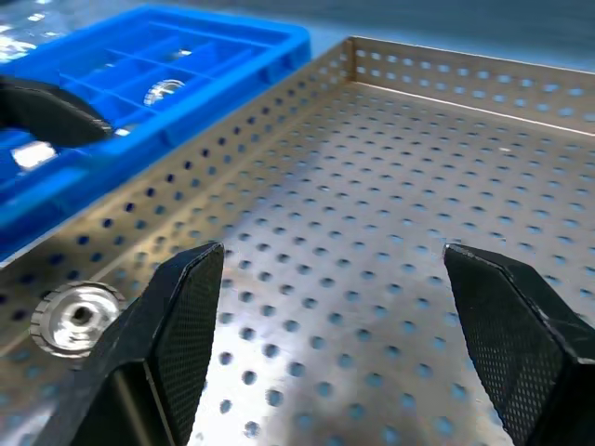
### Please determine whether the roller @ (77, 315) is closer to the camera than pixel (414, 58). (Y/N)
Y

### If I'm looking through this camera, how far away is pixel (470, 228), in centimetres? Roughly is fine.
Depth: 20 cm.

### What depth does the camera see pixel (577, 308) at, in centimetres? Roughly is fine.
Somewhere near 16 cm.

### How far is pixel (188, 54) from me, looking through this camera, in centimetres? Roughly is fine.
The camera is 33 cm from pixel (188, 54).

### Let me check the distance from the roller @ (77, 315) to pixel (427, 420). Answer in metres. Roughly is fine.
It comes to 0.17 m.

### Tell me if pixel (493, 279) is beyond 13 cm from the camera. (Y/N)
N

